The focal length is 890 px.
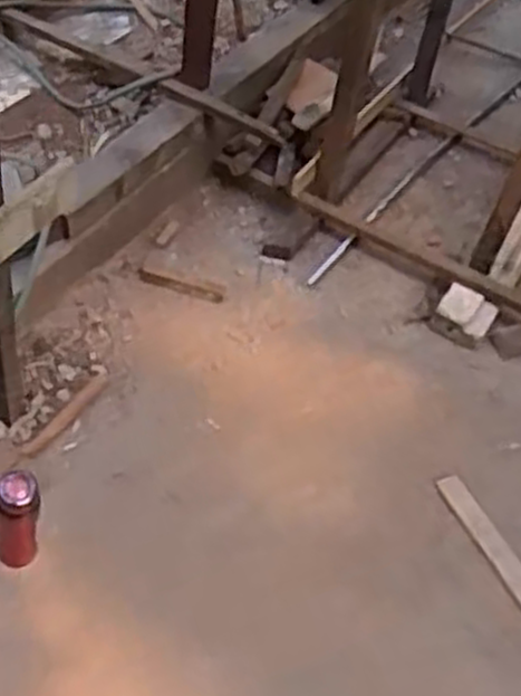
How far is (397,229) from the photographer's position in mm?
2316

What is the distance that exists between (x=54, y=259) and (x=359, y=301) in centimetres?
73.0

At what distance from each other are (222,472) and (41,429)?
375mm

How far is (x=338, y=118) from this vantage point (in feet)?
7.323

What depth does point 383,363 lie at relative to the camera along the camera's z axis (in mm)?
2067

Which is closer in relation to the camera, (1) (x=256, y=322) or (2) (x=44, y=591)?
(2) (x=44, y=591)

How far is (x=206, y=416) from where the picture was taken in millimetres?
1918

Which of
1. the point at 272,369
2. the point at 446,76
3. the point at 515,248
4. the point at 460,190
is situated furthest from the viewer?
the point at 446,76

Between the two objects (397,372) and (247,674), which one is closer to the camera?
(247,674)

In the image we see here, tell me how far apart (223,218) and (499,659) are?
1142 mm

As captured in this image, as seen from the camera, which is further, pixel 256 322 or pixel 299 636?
pixel 256 322

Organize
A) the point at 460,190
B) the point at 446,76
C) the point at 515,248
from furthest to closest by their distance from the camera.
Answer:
the point at 446,76 → the point at 460,190 → the point at 515,248

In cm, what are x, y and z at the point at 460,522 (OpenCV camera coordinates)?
(37.5, 32.0, 184.6)

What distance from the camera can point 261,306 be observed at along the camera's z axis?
83.04 inches

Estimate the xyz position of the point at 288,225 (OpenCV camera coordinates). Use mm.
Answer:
(71, -317, 2275)

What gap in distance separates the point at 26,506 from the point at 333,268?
1012mm

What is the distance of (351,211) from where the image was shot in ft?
7.610

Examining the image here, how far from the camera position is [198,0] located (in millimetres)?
2095

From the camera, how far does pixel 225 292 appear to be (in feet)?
6.949

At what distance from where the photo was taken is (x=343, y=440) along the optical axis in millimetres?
1930

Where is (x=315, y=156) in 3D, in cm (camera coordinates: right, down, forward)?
(14.2, -49.2, 226.9)

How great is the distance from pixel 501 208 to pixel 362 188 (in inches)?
16.94

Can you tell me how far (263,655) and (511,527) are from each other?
55.2 cm
